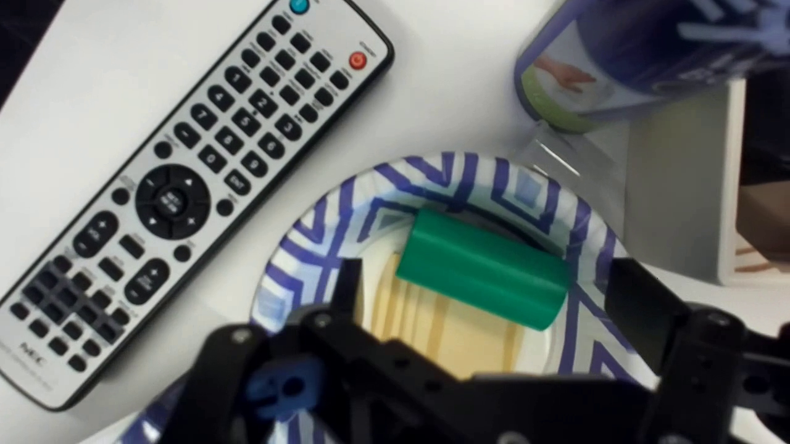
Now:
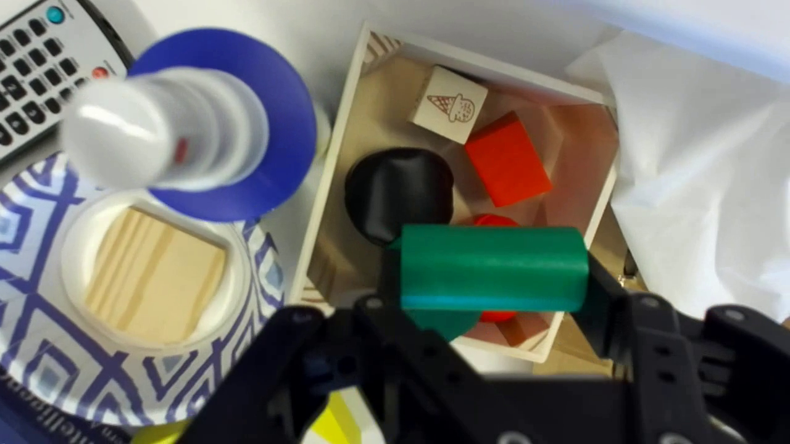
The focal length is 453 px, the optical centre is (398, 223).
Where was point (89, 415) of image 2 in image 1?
out of view
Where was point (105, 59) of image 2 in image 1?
[361, 40]
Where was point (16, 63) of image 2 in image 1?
[263, 73]
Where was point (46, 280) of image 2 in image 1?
hidden
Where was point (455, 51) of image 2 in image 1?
out of view
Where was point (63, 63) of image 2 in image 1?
[314, 59]
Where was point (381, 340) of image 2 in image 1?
on the gripper
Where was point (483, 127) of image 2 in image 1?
out of view
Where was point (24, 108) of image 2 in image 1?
[279, 125]
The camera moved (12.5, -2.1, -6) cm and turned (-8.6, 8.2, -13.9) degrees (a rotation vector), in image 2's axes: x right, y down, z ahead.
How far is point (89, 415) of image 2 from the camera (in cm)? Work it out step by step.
Match in image 1: out of view, so can't triangulate
Depth by eye: about 24.1 cm
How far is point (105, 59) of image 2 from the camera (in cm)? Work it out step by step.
Match in image 1: (361, 40)
Lens distortion: small
Without the rotation = (361, 40) rotated by (8.6, -8.2, 13.9) degrees = (348, -60)
Shift in x = 348 - 105 = 243 px
Pixels from centre = 348 - 398 = -50 px
Depth = (focal length * move right - pixels from centre * move ahead) / shift = (453 * 12.5 - (-50) * (-6)) / 243 = (5662.5 - 300) / 243 = 5362.5 / 243 = 22.1 cm
